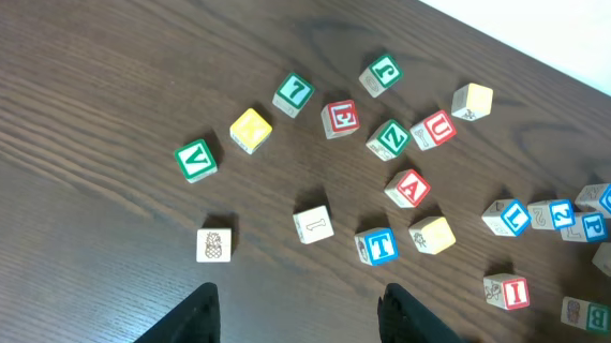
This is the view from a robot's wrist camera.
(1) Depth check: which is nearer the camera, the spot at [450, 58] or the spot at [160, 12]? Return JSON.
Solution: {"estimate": "spot at [160, 12]"}
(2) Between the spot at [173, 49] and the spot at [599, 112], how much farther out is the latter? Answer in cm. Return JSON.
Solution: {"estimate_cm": 10.0}
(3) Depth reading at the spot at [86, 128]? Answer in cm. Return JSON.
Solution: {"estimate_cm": 33.4}
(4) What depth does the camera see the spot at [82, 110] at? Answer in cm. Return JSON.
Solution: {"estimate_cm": 33.6}
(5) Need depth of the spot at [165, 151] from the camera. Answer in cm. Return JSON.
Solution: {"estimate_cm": 34.6}
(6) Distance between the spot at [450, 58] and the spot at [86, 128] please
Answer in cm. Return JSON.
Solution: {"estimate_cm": 41.2}
